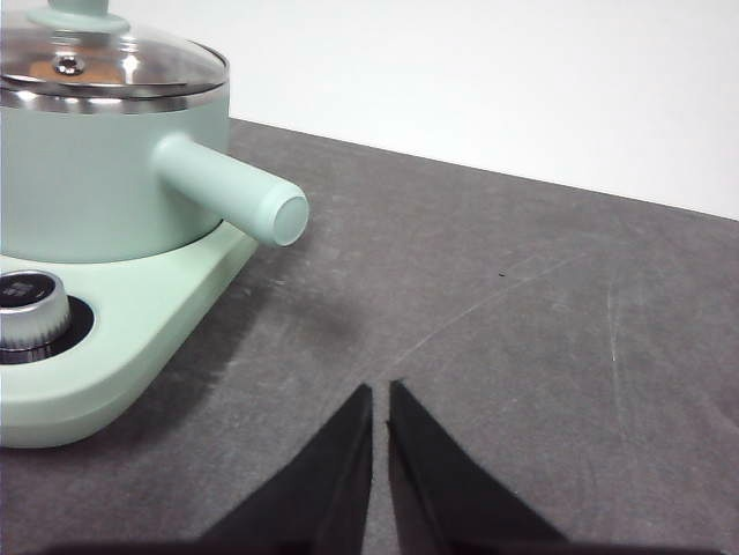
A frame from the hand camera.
Prompt: From the camera, how far is point (343, 41)?
Response: roughly 0.653 m

Prompt: From the camera, how far is point (292, 342)?
Response: roughly 0.334 m

Prompt: From the camera, how far is point (352, 110)?
Response: roughly 0.694 m

Prompt: From the camera, how far is point (246, 445)?
Response: roughly 0.261 m

Prompt: From the camera, how far is point (364, 254)?
Response: roughly 0.450 m

